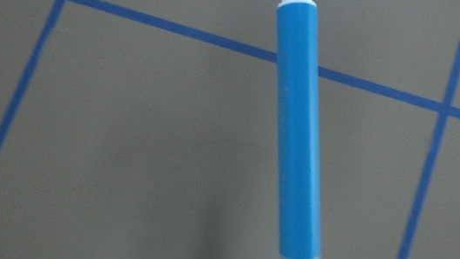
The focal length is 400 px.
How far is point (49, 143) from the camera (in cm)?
38.3
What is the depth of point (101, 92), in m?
0.392
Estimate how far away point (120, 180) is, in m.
0.383
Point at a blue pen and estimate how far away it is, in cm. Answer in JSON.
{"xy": [298, 63], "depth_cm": 15.0}
